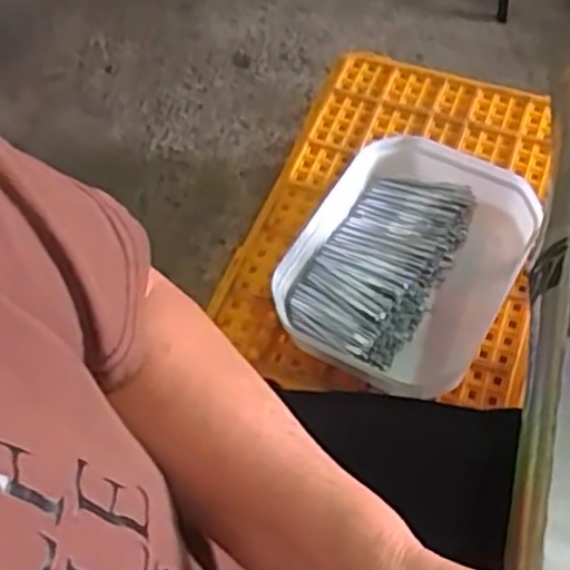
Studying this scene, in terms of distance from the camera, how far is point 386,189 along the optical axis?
85.9 centimetres

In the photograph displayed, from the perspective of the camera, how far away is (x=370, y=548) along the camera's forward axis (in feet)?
0.940

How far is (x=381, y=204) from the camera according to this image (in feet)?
2.793

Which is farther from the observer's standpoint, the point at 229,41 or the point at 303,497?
the point at 229,41

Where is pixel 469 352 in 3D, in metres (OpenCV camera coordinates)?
(0.198, 0.071, 0.776)

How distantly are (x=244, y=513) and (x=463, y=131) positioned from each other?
2.415 feet

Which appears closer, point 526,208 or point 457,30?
point 526,208

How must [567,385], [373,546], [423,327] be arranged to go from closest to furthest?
[373,546]
[567,385]
[423,327]

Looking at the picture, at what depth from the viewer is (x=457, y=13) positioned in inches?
59.88

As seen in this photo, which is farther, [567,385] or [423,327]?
[423,327]

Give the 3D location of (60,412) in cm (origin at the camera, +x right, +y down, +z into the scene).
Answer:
(-7.1, 4.1, 26.2)

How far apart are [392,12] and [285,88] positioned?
0.295 metres

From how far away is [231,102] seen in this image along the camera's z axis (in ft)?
4.766

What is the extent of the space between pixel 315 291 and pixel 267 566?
0.488 m

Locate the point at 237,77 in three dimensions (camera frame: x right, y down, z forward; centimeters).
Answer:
(-8.5, -41.3, 150.0)

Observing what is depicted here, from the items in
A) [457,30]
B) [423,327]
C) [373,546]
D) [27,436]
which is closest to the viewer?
[27,436]

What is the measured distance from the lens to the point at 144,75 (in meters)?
1.528

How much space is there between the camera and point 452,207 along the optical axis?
827mm

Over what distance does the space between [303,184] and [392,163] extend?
128 mm

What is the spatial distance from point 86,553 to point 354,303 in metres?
0.535

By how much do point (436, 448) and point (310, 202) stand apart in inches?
17.47

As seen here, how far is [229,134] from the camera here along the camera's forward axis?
140.9 cm

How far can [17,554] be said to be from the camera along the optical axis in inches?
9.04
